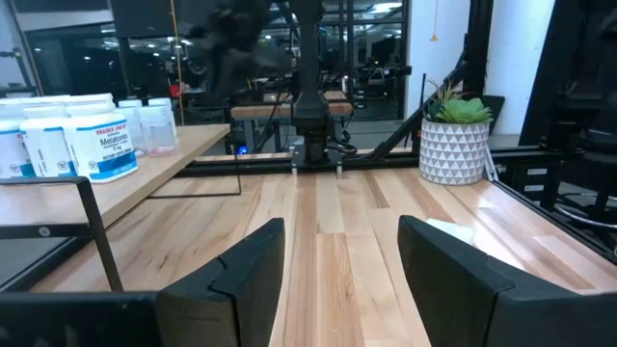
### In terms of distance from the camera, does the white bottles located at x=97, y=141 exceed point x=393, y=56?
No

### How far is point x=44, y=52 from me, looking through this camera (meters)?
3.088

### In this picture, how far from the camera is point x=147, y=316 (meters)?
0.036

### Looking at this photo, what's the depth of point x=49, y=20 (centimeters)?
302.0

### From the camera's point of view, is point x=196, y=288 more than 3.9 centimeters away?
Yes

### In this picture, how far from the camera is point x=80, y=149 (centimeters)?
29.1

